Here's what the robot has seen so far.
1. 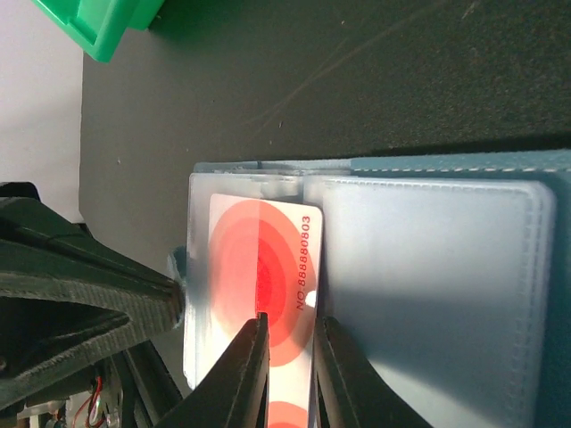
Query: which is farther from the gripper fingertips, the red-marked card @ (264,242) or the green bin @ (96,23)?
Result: The green bin.
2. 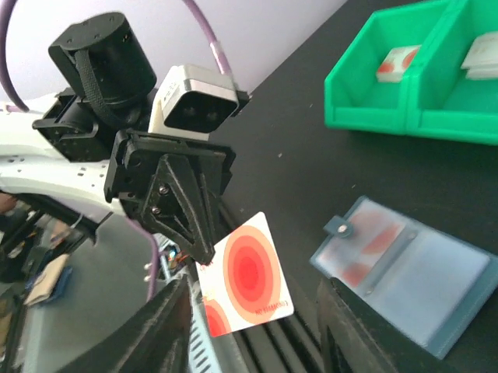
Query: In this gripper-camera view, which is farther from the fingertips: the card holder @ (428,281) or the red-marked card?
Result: The card holder.
